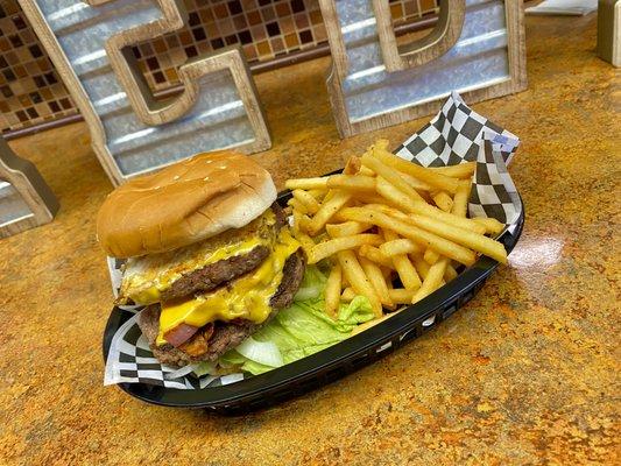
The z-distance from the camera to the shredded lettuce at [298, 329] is 46.6 centimeters.
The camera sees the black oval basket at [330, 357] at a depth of 40.5 centimeters.
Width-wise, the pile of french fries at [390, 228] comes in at 13.2 centimeters.
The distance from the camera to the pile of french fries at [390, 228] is 45.2 centimeters.
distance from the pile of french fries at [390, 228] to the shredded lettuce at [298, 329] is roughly 8.6 centimeters
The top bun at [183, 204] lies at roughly 42.9 centimeters from the camera.
